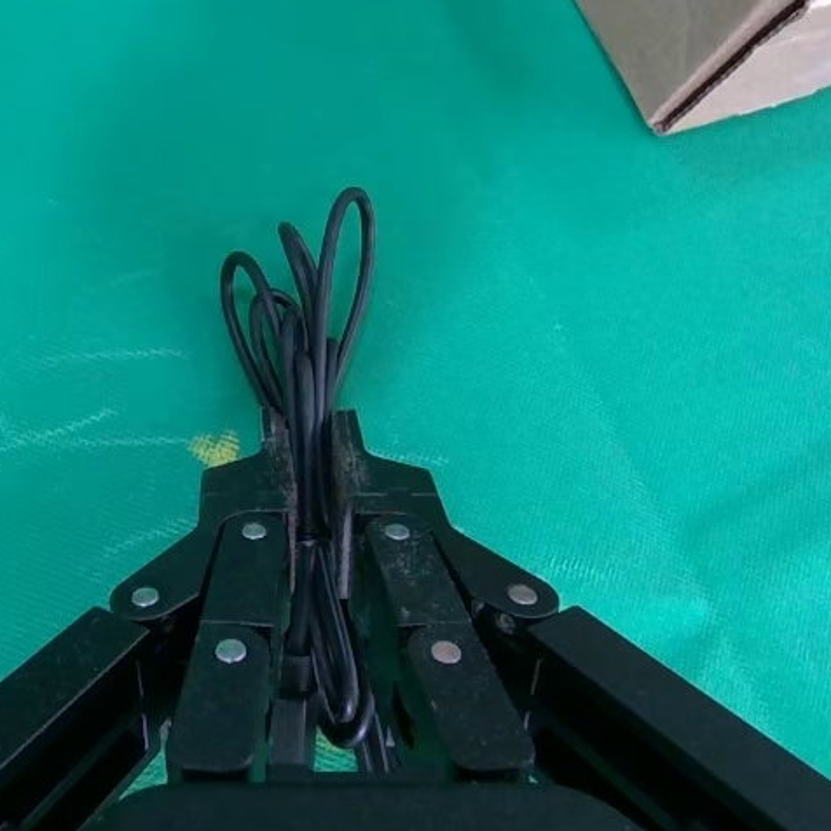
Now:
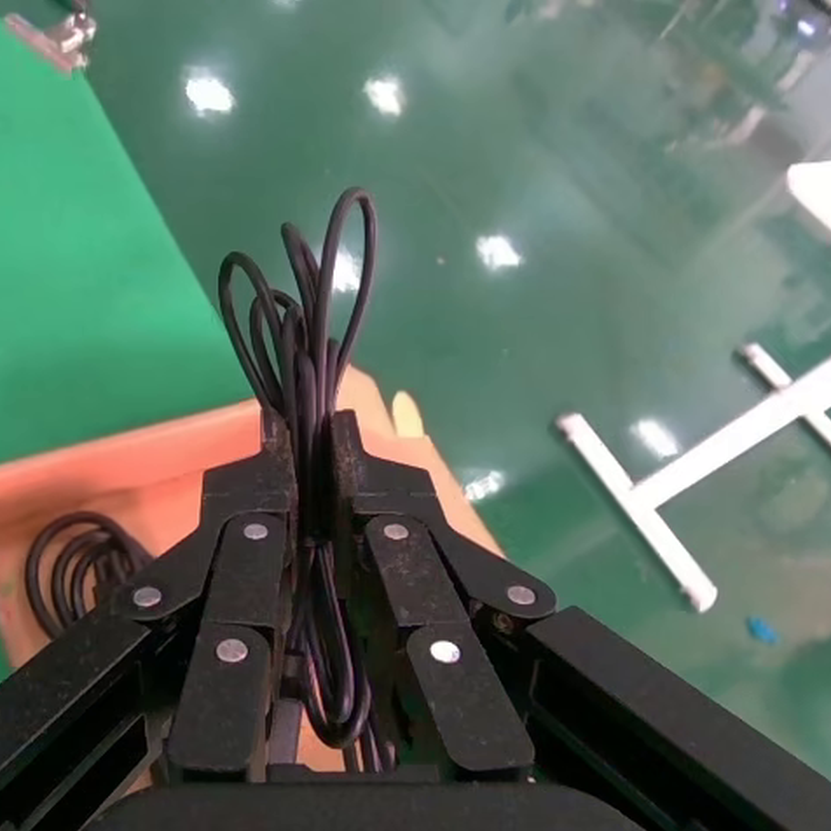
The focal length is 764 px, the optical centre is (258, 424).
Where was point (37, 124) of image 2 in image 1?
out of view
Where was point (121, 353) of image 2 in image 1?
out of view
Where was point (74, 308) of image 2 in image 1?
out of view
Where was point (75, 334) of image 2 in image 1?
out of view
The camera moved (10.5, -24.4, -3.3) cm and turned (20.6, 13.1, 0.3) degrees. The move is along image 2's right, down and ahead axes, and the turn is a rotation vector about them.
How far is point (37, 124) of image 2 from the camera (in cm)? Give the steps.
Match in image 1: out of view, so can't triangulate
Depth by eye ~ 58.7 cm
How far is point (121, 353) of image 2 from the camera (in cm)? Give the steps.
Match in image 1: out of view, so can't triangulate
Depth by eye ~ 48.4 cm
